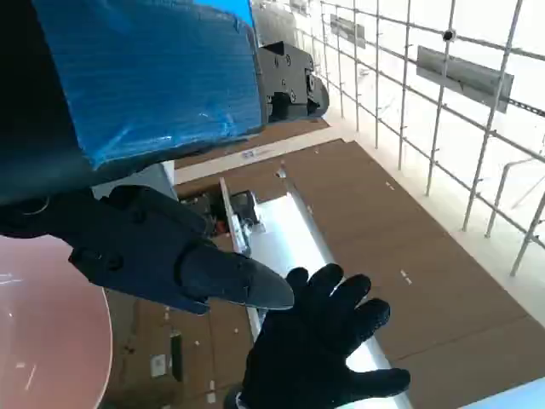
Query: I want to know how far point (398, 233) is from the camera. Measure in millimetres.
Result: 2724 millimetres.
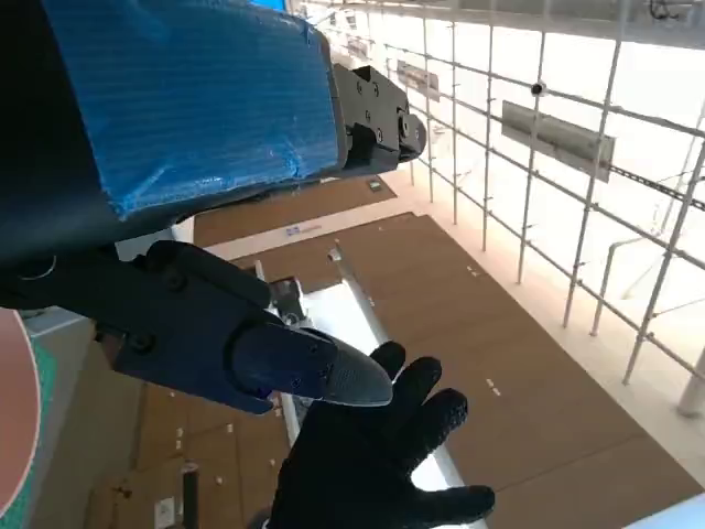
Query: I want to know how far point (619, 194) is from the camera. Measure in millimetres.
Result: 2621 millimetres.
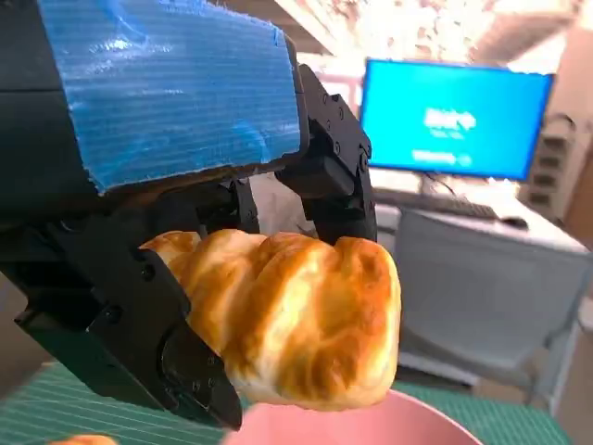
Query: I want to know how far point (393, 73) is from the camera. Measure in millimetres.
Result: 1050 millimetres.
